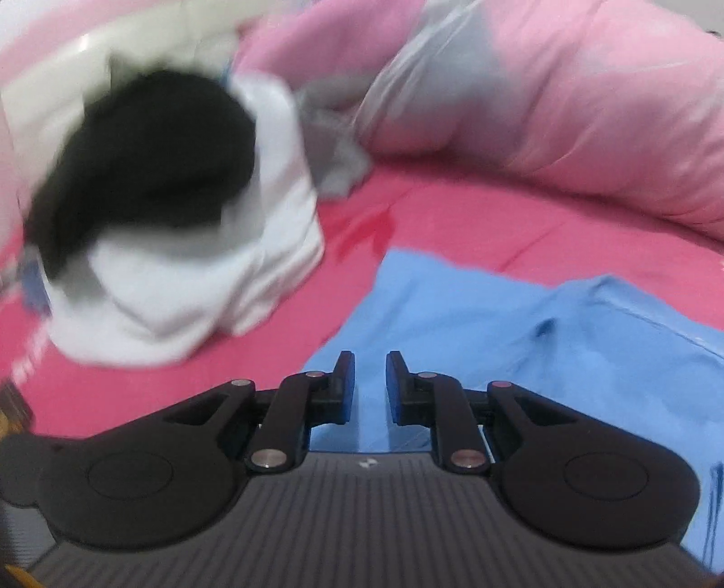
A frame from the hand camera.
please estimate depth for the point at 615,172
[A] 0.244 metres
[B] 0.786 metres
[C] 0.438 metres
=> [A] 0.244 metres
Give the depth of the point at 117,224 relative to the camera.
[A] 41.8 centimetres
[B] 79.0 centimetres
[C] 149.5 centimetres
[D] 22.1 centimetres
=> [D] 22.1 centimetres
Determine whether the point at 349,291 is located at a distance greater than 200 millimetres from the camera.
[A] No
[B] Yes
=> [B] Yes
